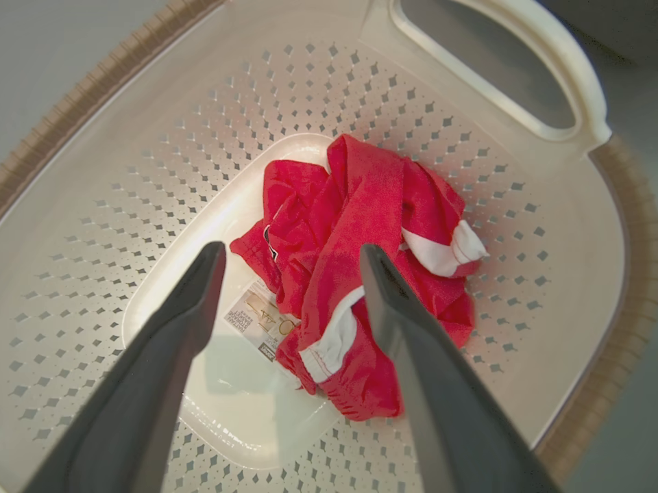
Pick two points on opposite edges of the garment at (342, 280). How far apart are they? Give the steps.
Actual size ≈ 17.4 cm
Edges: (277, 351), (438, 176)
Apparent size = √((438 − 277)² + (351 − 176)²) = 238 px
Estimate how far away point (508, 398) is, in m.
0.161
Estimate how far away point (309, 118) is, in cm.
24.4
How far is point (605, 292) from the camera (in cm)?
14.2
